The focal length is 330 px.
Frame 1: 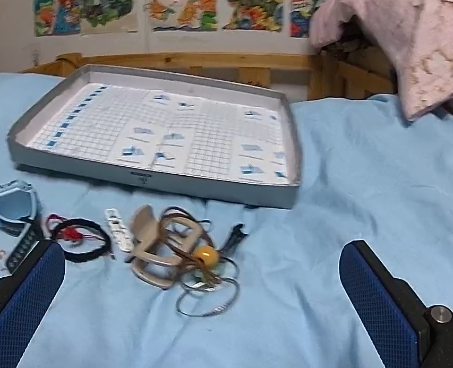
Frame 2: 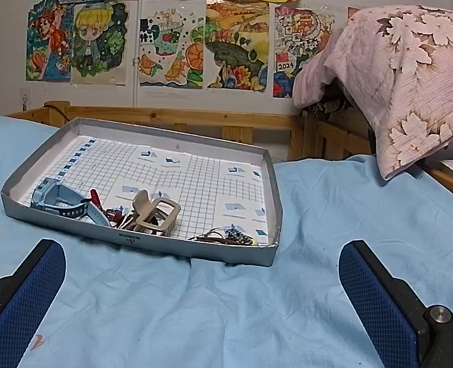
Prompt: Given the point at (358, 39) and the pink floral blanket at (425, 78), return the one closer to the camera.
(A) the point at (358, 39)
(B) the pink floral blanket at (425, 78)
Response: (B)

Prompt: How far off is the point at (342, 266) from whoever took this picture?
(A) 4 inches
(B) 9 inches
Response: (A)

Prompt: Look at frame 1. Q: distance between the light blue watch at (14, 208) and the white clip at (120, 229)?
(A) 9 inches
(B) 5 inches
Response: (B)

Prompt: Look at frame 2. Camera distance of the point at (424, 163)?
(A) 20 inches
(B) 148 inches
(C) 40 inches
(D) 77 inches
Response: (A)

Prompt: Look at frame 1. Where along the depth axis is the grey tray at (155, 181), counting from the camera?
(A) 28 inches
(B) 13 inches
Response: (B)

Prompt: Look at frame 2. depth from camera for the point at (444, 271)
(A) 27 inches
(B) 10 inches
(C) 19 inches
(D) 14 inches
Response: (B)

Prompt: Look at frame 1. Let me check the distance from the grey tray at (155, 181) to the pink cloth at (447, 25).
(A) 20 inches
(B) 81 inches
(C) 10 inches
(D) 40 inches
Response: (A)

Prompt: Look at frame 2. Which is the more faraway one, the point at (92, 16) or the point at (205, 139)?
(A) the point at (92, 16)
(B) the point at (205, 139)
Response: (A)

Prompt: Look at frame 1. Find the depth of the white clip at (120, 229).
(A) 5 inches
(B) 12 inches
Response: (B)

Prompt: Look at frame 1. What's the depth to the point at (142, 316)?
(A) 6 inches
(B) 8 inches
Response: (B)

